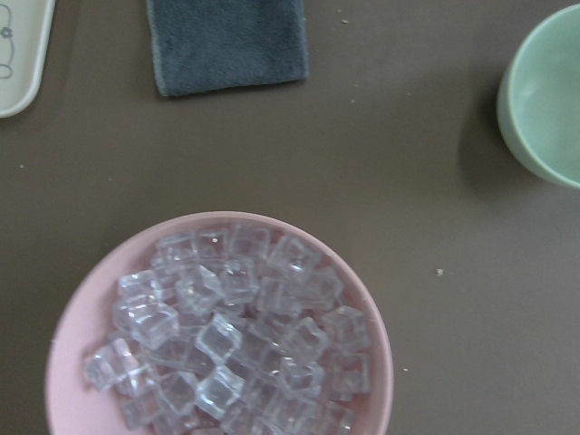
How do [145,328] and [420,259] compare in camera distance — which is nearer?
[145,328]

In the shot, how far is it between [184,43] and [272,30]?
0.237 ft

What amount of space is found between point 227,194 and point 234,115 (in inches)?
2.60

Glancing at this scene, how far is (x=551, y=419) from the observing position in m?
0.332

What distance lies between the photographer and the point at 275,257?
26.9cm

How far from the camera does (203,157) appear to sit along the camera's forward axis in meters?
0.347

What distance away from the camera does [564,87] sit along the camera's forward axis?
0.337 meters

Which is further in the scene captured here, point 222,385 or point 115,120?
point 115,120

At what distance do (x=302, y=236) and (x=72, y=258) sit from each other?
0.677 ft

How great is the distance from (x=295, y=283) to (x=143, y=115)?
0.196 metres

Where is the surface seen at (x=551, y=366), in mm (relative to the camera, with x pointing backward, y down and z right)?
(-334, 120, 208)

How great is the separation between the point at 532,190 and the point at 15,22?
0.454 m

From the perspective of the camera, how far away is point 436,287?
0.339m

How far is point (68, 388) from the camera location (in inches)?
9.93

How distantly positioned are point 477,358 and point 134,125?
33.8cm

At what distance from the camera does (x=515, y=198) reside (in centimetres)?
34.1

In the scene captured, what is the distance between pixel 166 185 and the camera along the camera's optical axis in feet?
1.137

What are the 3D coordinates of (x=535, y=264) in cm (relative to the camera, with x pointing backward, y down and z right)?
(-33.8, 3.9, 19.7)

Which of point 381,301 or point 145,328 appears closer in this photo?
point 145,328

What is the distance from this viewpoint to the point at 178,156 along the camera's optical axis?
13.68 inches

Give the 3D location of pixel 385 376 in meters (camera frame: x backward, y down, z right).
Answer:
(-0.252, 0.097, 0.057)
